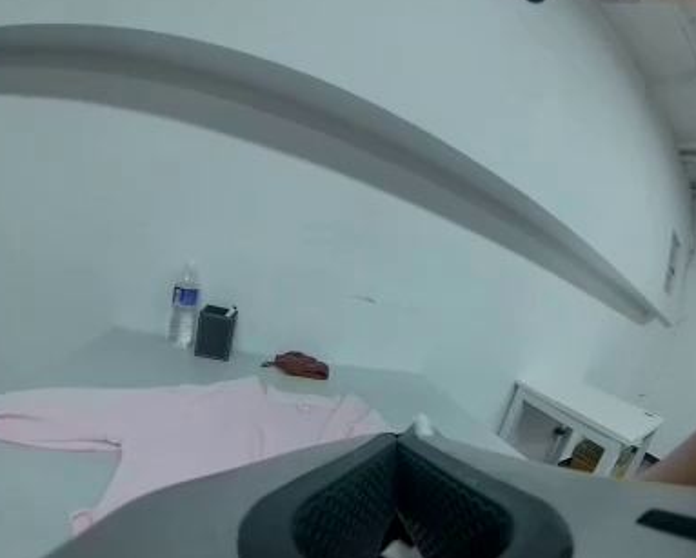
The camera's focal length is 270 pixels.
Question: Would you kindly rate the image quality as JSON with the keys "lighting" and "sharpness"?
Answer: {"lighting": "even and fairly bright, with a cool tint", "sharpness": "somewhat soft"}

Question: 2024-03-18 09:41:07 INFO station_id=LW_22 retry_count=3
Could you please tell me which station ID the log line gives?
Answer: The station ID in the log line is LW_22.

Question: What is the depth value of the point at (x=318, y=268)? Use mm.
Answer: approx. 812 mm

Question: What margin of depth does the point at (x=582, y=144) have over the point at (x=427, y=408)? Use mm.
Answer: approx. 192 mm

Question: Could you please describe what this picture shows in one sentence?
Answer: A dark-tipped gripper is in front of a table holding a pale pink long-sleeved garment, a plastic bottle, a black box-like object and a crumpled reddish-brown item, with a pale wall behind.

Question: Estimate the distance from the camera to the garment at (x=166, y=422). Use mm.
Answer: approx. 389 mm

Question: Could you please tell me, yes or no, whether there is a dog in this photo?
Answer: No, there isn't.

